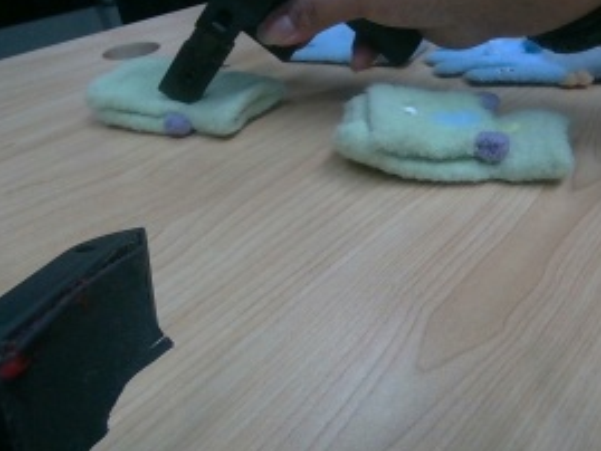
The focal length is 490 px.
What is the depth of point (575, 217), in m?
0.209
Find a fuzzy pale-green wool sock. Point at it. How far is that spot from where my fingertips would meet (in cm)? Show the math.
Where the fingertips would meet: at (387, 264), depth ≈ 11.4 cm
Fuzzy pale-green wool sock: at (434, 137), depth ≈ 22.7 cm
Ahead = object depth − fingertip depth = 22.7 − 11.4 = 11.3 cm
Right of the fingertips ≈ 3.2 cm
Down from the fingertips ≈ -5.2 cm
Distance = √(ahead² + right² + down²) = √(11.3² + 3.2² + (-5.2)²) = 12.8 cm
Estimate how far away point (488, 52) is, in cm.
34.8
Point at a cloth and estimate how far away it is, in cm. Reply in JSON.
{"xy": [506, 61], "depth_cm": 33.4}
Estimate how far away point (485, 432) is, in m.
0.136
